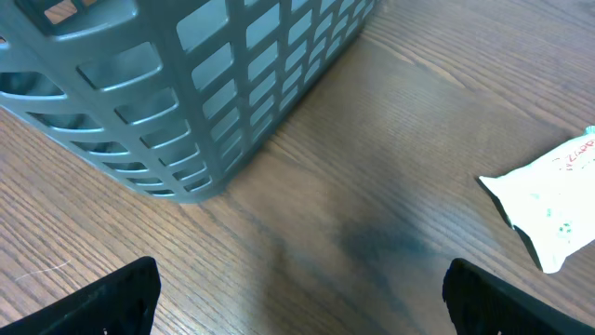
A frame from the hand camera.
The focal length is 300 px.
If I'm looking through this camera, how far away is the packet seen at (544, 192)? 248 millimetres
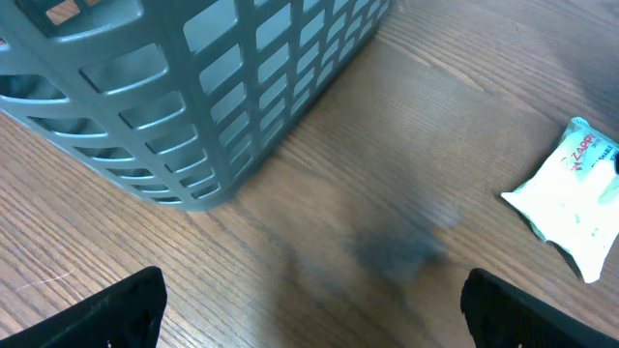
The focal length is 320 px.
If I'm looking through this camera, how far away is the packet seen at (566, 199)? 248 millimetres
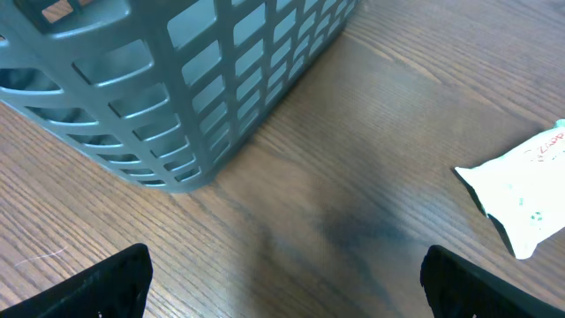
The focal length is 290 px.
If I'm looking through this camera, how far away is the packet seen at (516, 182)? 248 millimetres
